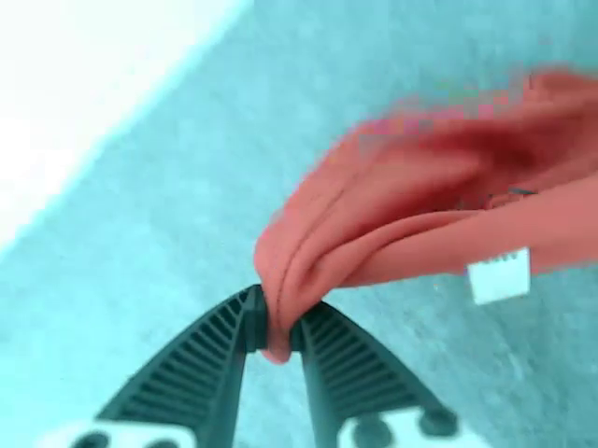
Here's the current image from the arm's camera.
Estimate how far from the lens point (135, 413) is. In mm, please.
around 80 mm
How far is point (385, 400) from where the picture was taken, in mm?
around 83 mm
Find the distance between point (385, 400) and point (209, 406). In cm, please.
around 3.5 cm
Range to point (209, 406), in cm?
around 8.3 cm
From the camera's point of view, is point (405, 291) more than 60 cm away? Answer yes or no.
no
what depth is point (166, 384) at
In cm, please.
around 8.9 cm
